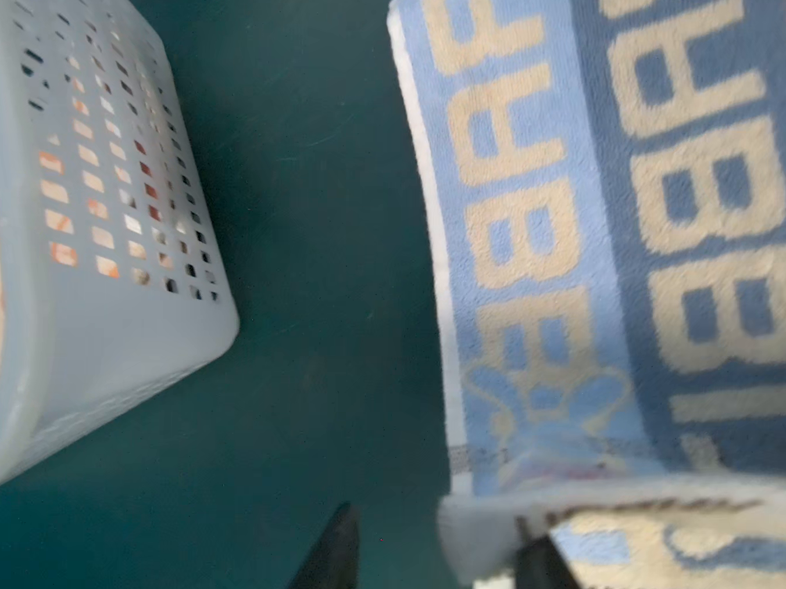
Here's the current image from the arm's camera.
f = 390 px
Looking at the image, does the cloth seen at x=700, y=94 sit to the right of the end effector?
Yes
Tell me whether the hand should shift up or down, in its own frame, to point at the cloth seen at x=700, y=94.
Up
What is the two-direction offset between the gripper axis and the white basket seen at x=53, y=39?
Left: 139mm and up: 95mm
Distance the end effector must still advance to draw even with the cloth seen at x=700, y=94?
About 80mm
